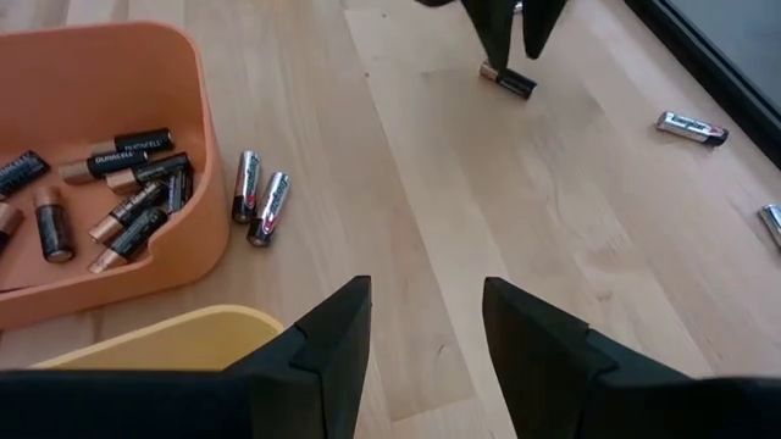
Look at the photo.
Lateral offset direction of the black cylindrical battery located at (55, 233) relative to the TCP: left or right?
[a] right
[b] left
b
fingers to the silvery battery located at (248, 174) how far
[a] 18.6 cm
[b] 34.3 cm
a
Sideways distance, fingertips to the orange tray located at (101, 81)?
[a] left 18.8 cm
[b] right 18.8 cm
a
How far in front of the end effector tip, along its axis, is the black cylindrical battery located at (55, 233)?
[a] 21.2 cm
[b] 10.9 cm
b
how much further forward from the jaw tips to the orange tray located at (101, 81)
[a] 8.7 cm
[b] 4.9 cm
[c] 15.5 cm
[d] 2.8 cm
c
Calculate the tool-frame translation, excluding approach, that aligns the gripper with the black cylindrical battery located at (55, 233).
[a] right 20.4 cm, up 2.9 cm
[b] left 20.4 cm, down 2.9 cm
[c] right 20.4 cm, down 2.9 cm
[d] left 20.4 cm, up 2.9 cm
b
